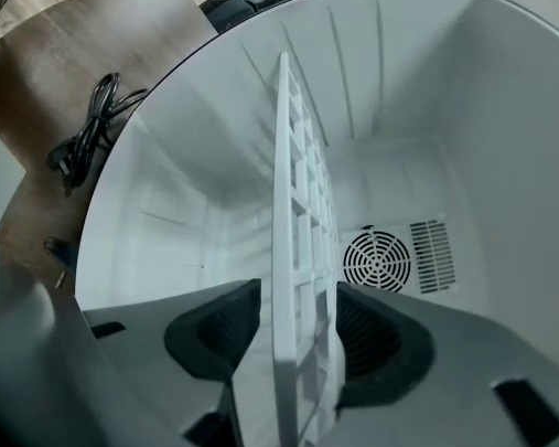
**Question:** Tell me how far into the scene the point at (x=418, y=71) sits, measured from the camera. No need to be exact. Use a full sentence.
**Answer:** The range from the camera to the point at (x=418, y=71) is 4 inches.

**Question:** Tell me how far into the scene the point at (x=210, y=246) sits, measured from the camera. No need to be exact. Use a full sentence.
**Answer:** The range from the camera to the point at (x=210, y=246) is 11 inches.

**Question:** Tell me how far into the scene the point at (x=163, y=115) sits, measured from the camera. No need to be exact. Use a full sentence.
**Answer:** The range from the camera to the point at (x=163, y=115) is 6 inches.

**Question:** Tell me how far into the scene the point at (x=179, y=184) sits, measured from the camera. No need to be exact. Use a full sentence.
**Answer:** The range from the camera to the point at (x=179, y=184) is 9 inches.

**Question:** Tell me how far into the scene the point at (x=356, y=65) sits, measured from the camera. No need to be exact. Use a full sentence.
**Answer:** The range from the camera to the point at (x=356, y=65) is 4 inches.

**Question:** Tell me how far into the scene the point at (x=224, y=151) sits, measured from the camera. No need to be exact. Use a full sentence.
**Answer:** The range from the camera to the point at (x=224, y=151) is 9 inches.

